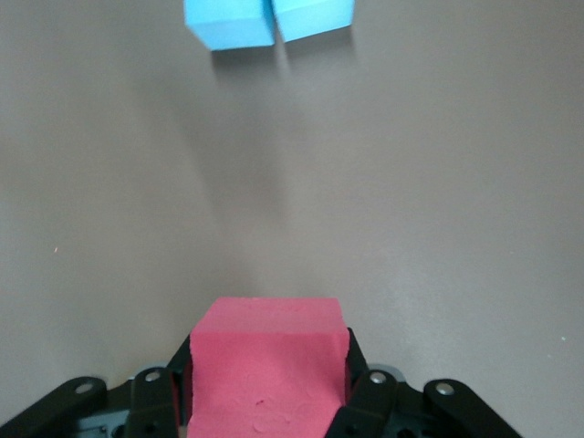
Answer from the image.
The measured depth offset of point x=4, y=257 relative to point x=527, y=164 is 6.8 centimeters.
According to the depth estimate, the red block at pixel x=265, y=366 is 13.1 centimeters from the camera.
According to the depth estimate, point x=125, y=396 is 11.1 centimeters from the camera.
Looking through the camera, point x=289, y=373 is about 13.1 centimeters away.
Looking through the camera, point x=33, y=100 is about 35.4 centimeters away.
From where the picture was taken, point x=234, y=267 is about 36.2 centimeters away.
